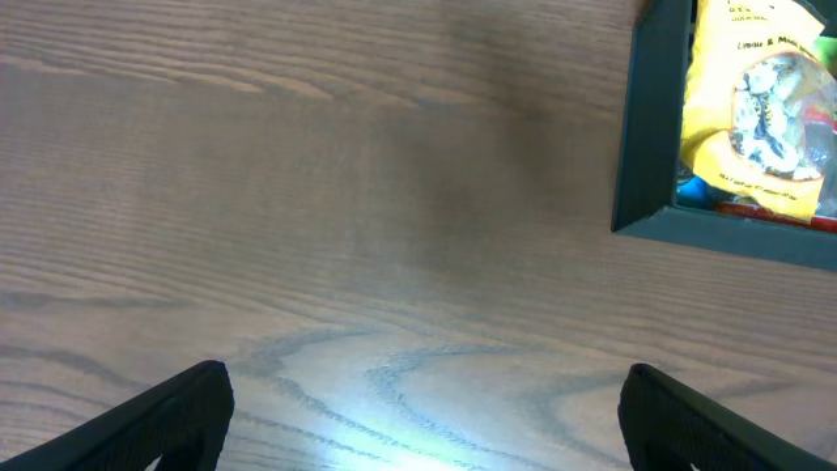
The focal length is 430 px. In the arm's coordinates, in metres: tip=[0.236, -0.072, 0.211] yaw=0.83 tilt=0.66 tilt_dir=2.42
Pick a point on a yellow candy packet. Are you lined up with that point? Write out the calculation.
Yellow candy packet: pixel (760, 85)
Where the gripper would land, going straight down: (424, 344)
Error right in the image ≈ 0.208 m
Error up in the image ≈ 0.161 m
Image right, in the arm's axes = (cos(yaw), sin(yaw)) = (cos(0.83), sin(0.83)) = (0.675, 0.738)
Image up, in the arm's axes = (-sin(yaw), cos(yaw)) = (-0.738, 0.675)
Move = error right × image right + error up × image up = 0.208 × (0.675, 0.738) + 0.161 × (-0.738, 0.675) = (0.022, 0.262) m
Goal = tip + move = (0.236, -0.072) + (0.022, 0.262) = (0.258, 0.190) m
Distance to move = √(0.022² + 0.262²) = 0.263 m
Lined up (within 0.02 m)? 0.263 ≥ 0.02, so no
